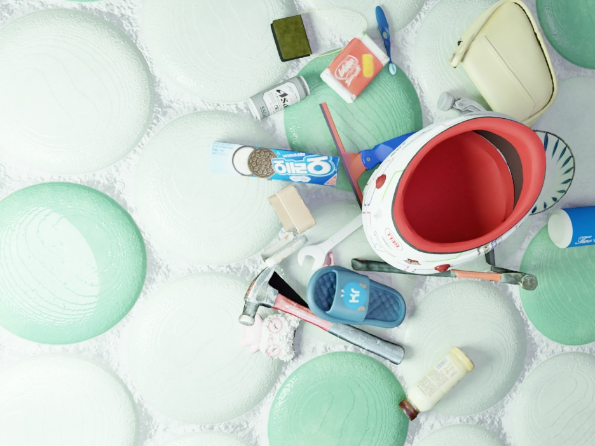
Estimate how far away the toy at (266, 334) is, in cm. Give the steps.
Edge pixels: (240, 327), (298, 327)
True size ≈ 10.4 cm
Apparent size = 298 − 240 = 58 px
Focal length ≈ 580 px
Depth = focal length × true size / apparent size = 580 × 10.4 / 58 = 104.0 cm
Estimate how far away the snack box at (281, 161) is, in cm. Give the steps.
Edge pixels: (209, 156), (338, 172)
True size ≈ 23.0 cm
Apparent size = √((338 − 209)² + (172 − 156)²) = 130 px
Depth = focal length × true size / apparent size = 580 × 23.0 / 130 = 102.6 cm
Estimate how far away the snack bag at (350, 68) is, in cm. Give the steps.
Edge pixels: (376, 44), (334, 91)
True size ≈ 11.6 cm
Apparent size = √((376 − 334)² + (91 − 44)²) = 63 px
Depth = focal length × true size / apparent size = 580 × 11.6 / 63 = 106.8 cm
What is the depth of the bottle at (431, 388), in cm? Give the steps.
Edge pixels: (404, 413), (466, 354)
True size ≈ 16.5 cm
Apparent size = √((466 − 404)² + (413 − 354)²) = 86 px
Depth = focal length × true size / apparent size = 580 × 16.5 / 86 = 111.3 cm
